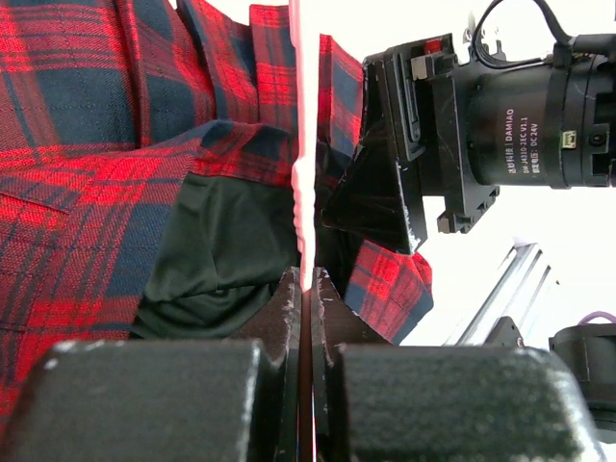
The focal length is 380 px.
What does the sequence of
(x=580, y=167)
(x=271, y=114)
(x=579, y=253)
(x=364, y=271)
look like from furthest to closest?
1. (x=579, y=253)
2. (x=271, y=114)
3. (x=364, y=271)
4. (x=580, y=167)

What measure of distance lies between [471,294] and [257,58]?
0.364m

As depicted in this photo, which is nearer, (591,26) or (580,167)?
(580,167)

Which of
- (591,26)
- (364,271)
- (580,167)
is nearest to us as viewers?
(580,167)

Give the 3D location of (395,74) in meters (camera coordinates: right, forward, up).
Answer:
(0.040, 0.174, 0.073)

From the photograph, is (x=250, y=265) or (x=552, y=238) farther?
(x=552, y=238)

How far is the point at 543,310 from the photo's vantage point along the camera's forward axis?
0.552m

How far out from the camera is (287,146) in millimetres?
302

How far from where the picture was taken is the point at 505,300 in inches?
19.62

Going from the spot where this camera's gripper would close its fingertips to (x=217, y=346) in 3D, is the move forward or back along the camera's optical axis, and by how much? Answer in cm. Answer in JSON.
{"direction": "back", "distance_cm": 11.5}

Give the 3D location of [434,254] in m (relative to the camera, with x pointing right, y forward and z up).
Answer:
(0.148, 0.441, -0.027)

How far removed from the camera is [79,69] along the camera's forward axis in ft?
0.699

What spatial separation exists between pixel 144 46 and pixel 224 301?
0.575 ft

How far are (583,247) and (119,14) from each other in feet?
2.173

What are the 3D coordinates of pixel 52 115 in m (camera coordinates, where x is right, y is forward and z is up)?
(-0.141, 0.204, 0.064)

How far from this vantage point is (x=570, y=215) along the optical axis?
56.8 cm

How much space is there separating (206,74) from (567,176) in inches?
9.88

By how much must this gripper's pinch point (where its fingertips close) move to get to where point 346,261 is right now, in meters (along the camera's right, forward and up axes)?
(0.033, 0.156, -0.007)

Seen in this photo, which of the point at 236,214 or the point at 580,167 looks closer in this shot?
the point at 580,167

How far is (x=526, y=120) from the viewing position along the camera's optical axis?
166 millimetres

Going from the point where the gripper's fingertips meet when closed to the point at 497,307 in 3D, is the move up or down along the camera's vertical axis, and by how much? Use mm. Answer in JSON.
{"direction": "down", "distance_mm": 81}

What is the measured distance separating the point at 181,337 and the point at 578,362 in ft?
1.057

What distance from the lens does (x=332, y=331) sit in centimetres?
8.5

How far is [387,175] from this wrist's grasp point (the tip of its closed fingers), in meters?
0.097

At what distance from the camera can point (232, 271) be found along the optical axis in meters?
0.255

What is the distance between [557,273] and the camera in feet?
2.017

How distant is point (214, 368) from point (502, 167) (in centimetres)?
18.4
